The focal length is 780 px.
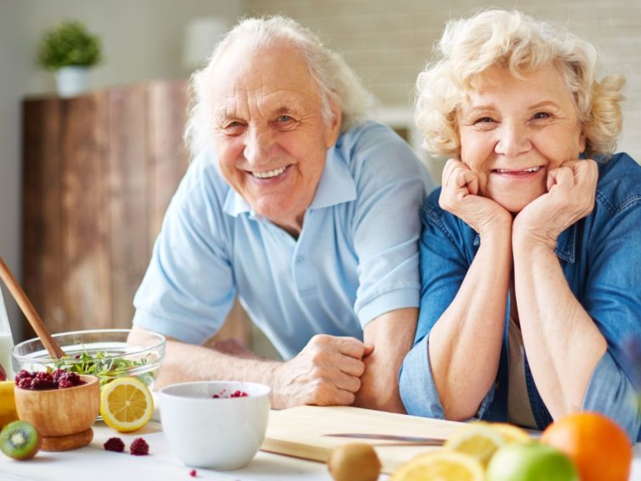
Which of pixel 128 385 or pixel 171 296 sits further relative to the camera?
pixel 171 296

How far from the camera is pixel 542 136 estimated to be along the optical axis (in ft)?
4.63

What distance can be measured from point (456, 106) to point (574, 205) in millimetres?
300

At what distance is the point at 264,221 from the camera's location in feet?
6.00

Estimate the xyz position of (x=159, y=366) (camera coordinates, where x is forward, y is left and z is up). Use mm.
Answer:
(1371, 280, -219)

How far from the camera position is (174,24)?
4.81m

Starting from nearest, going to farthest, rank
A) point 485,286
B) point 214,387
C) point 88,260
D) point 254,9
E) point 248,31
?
point 214,387 → point 485,286 → point 248,31 → point 88,260 → point 254,9

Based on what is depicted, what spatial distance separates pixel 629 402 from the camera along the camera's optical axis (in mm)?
1200

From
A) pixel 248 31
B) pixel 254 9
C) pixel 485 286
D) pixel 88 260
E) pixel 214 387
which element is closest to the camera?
pixel 214 387

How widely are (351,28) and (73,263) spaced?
107 inches

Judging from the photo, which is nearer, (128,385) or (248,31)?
(128,385)

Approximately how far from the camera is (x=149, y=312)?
183cm

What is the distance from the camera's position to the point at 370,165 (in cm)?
178

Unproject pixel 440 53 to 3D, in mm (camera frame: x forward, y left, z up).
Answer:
(1734, -268, 418)

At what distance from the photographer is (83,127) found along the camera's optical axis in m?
3.48

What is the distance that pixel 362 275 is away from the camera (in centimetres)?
164

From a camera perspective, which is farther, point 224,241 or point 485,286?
point 224,241

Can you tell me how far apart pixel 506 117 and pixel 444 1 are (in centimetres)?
401

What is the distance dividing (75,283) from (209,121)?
2.02m

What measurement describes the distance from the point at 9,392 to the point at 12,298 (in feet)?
7.15

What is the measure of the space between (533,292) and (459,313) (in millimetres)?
142

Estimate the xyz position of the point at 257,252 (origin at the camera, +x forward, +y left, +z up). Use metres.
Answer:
(1.86, 0.15, -0.03)

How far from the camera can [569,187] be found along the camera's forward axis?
4.48ft
